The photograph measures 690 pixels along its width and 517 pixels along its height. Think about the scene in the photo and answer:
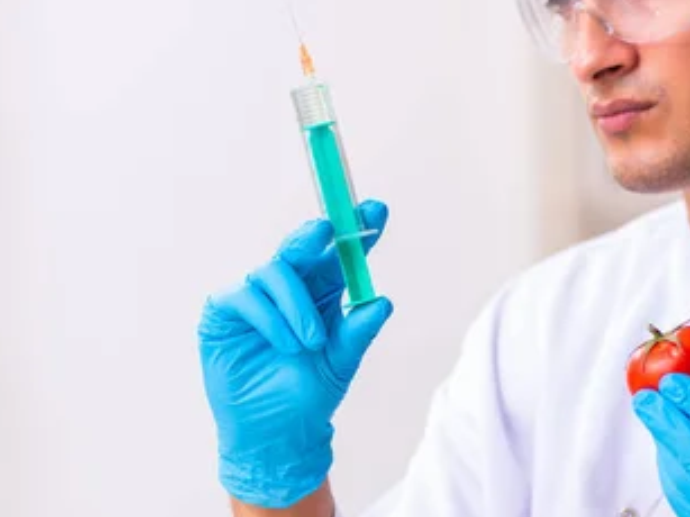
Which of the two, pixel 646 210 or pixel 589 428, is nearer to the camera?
pixel 589 428

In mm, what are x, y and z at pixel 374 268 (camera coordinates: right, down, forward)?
(65, 22, 3630)

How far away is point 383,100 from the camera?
3.64 meters

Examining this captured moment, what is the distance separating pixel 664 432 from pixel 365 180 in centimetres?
233

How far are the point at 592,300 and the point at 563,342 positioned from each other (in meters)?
0.06

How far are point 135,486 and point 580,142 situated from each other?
1242 mm

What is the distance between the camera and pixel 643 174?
1.62m

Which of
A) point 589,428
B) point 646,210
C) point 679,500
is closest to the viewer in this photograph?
point 679,500

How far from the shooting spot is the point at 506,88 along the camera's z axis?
12.0 feet

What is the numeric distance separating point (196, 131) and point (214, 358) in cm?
221

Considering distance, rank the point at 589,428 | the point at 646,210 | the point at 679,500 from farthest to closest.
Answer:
the point at 646,210 > the point at 589,428 > the point at 679,500

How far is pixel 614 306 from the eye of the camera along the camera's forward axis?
5.79 ft

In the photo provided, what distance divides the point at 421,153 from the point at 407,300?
13.0 inches

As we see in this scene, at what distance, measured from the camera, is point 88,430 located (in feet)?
11.9

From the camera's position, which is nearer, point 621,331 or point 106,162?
point 621,331

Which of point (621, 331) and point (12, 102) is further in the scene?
point (12, 102)

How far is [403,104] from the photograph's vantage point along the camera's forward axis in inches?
143

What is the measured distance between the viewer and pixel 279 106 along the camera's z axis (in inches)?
143

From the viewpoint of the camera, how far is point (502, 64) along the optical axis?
11.9 ft

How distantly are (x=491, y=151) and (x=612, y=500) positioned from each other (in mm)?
2061

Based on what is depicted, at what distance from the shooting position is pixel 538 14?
177 centimetres

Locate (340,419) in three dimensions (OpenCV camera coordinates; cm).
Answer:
(-1, 36, 366)

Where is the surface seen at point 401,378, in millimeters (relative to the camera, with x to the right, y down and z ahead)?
(126, 270, 3660)
